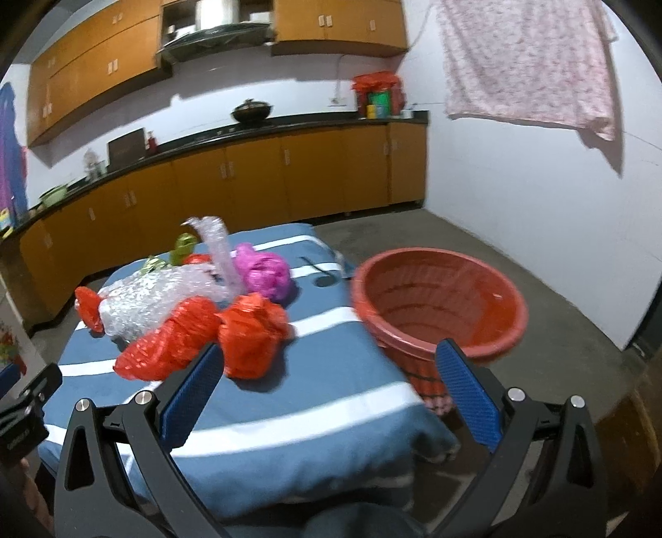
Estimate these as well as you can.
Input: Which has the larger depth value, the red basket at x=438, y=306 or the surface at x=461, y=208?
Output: The surface at x=461, y=208
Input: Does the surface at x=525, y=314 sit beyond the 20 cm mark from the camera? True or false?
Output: True
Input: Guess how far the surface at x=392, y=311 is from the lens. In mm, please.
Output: About 498 mm
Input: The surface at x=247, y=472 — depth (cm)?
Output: About 16.1 cm
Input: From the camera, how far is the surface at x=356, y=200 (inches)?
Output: About 73.9 in
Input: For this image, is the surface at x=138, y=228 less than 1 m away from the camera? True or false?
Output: False
